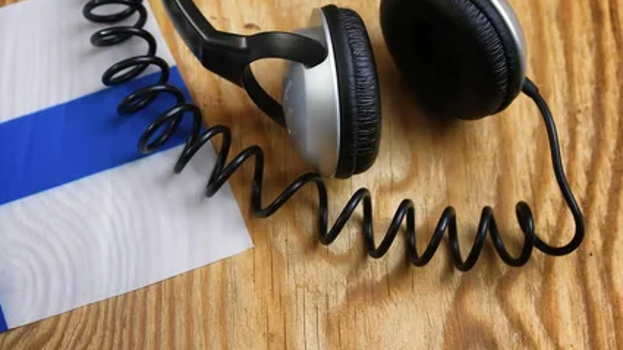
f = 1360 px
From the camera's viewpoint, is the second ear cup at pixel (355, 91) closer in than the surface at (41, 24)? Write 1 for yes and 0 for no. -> 1
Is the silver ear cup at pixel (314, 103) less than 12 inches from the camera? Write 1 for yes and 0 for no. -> 0
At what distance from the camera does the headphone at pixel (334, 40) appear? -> around 22.7 inches
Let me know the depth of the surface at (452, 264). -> around 24.1 inches
